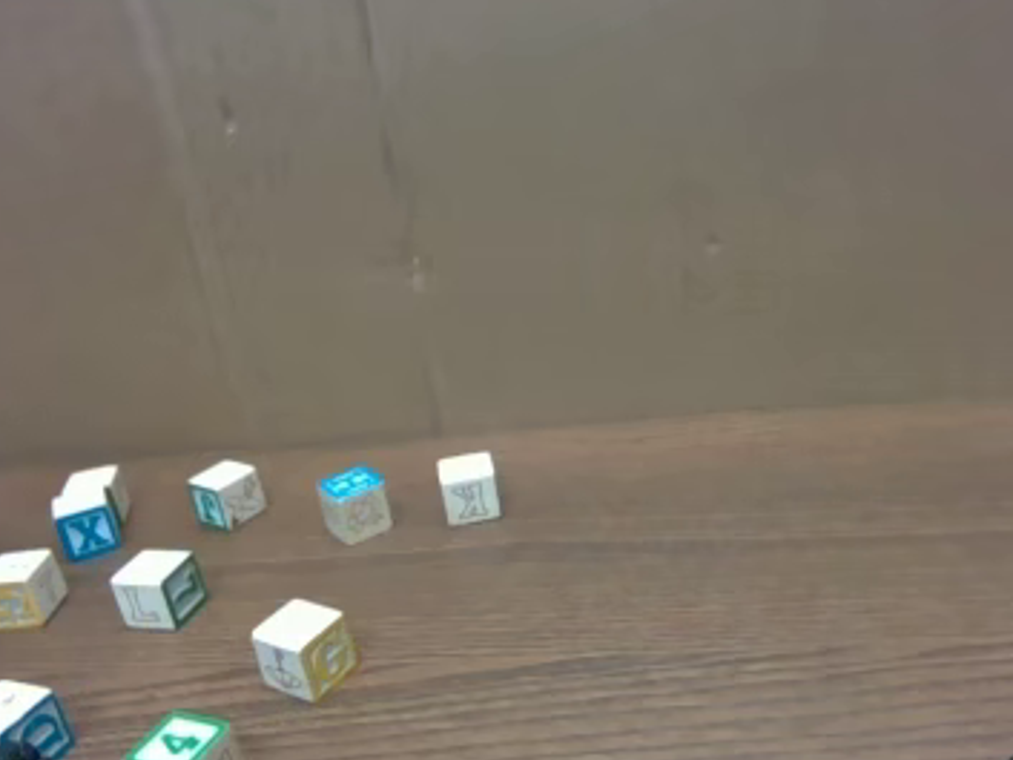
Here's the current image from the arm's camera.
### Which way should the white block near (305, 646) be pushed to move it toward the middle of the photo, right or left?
Right

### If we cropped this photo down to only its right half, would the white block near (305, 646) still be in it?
No

